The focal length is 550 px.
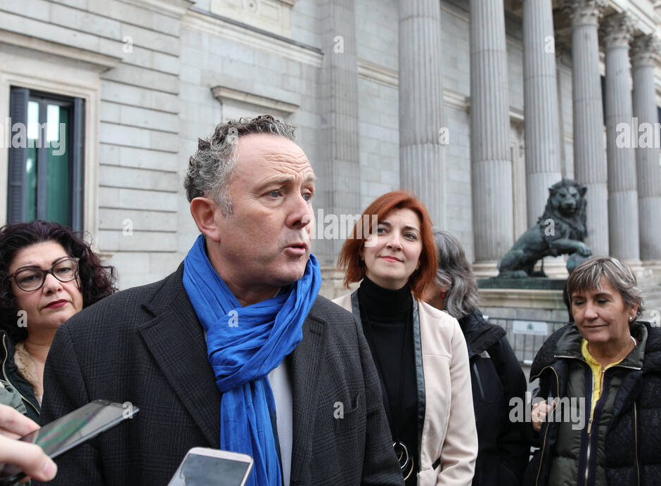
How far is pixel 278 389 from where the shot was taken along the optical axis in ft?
5.61

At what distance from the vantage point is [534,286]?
1085 centimetres

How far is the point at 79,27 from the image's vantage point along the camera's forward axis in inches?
405

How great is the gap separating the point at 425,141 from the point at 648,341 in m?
11.0

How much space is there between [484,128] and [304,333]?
14.4m

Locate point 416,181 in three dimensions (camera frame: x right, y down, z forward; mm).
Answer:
(2081, -1487, 13195)

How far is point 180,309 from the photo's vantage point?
1.71 m

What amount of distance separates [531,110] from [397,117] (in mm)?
4231

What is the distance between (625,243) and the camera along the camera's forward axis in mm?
21534

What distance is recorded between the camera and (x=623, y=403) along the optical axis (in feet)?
8.19

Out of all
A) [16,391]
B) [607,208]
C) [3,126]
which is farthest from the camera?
[607,208]

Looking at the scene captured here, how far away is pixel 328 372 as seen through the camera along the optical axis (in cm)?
177

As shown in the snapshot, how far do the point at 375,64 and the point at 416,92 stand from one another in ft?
11.4

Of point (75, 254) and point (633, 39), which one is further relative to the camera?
point (633, 39)

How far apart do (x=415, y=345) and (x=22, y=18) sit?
9969mm

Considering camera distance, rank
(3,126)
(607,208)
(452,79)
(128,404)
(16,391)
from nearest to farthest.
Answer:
(128,404) → (16,391) → (3,126) → (452,79) → (607,208)

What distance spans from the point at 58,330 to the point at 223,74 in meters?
12.2

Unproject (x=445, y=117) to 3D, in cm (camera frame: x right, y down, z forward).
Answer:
(391, -427, 1865)

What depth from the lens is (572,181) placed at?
10413 millimetres

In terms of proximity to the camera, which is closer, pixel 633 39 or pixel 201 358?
pixel 201 358

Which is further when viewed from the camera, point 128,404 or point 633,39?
point 633,39

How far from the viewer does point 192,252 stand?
72.4 inches

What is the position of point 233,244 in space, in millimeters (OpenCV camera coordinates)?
(-305, 5, 1732)
